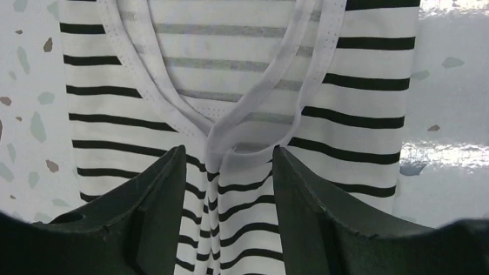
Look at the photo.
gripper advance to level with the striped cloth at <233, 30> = 7.0 cm
